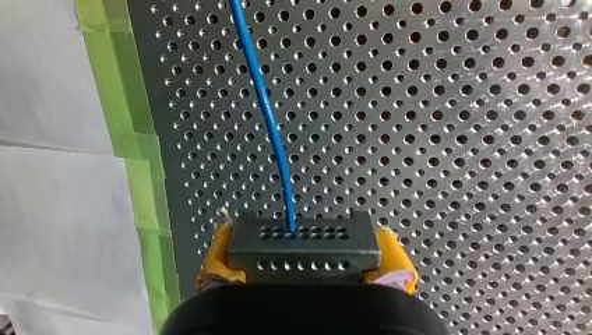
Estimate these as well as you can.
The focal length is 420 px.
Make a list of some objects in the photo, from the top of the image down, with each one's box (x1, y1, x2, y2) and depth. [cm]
- green tape: [77, 0, 180, 332]; 36.8 cm
- white paper sheet: [0, 0, 113, 155]; 41.3 cm
- white paper sheet: [0, 147, 152, 335]; 51.2 cm

